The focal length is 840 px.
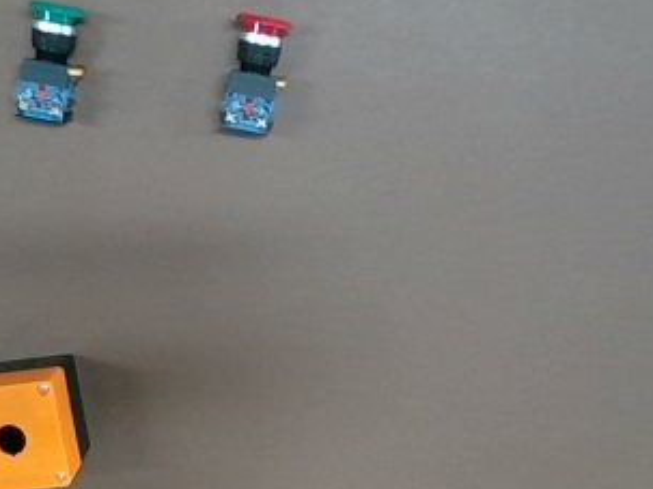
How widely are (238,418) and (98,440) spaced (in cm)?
10.9

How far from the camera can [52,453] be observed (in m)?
0.559

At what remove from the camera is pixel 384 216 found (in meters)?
0.603

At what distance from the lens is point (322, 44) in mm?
580

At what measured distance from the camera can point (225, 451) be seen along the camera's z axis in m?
0.630

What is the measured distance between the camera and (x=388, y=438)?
2.077ft

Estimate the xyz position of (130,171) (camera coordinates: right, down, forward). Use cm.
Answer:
(-14.0, -5.2, 58.9)

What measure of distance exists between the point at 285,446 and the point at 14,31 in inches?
14.16

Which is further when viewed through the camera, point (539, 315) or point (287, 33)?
point (539, 315)

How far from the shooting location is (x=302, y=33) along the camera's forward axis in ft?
1.898

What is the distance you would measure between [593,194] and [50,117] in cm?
38.4

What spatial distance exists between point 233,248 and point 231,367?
90mm

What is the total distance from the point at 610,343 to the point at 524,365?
2.57 inches

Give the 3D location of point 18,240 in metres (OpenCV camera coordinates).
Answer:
(-0.224, -0.003, 0.594)

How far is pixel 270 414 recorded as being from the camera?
62.6cm

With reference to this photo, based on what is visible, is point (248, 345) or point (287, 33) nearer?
point (287, 33)

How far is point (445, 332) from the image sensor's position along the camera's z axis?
62.1cm

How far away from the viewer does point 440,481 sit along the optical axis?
2.105ft

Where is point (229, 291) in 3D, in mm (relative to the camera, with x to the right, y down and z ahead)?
(-71, 35, 608)
